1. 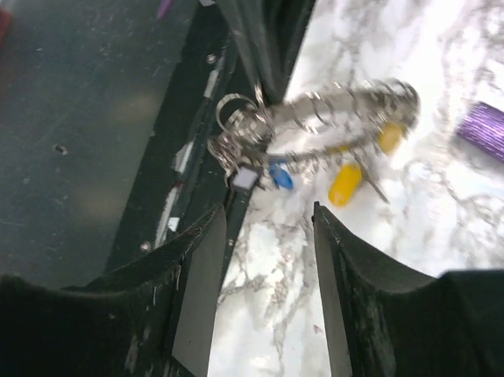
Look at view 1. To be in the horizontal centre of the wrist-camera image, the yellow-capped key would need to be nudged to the left.
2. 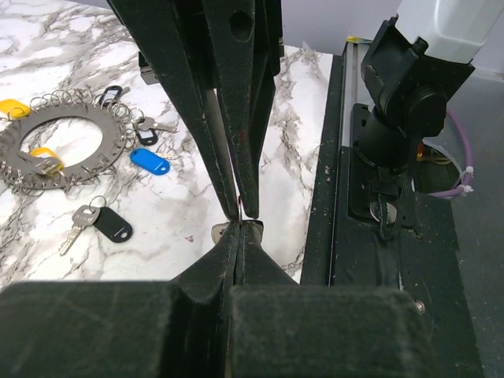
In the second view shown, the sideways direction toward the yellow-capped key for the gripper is left.
